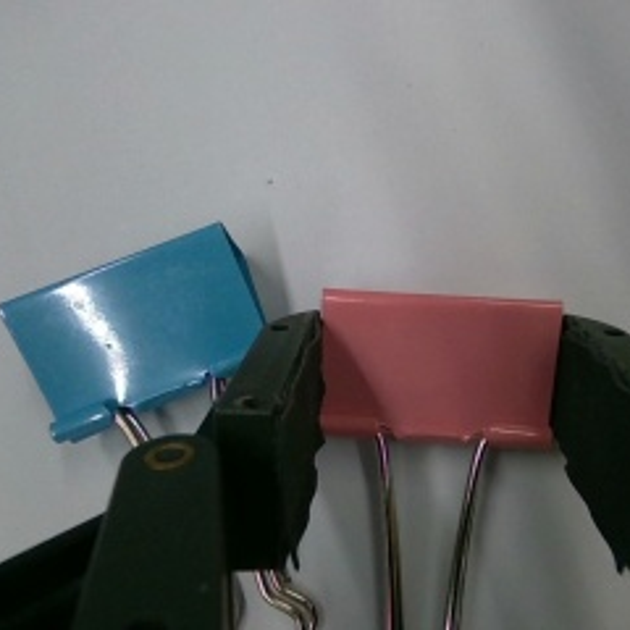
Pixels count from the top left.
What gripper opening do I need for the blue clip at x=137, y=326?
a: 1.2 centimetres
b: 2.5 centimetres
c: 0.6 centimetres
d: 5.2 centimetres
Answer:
b
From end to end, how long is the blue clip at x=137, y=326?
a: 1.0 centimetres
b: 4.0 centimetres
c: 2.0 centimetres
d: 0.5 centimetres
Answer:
b
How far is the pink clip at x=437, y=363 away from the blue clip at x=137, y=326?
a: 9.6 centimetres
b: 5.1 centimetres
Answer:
b
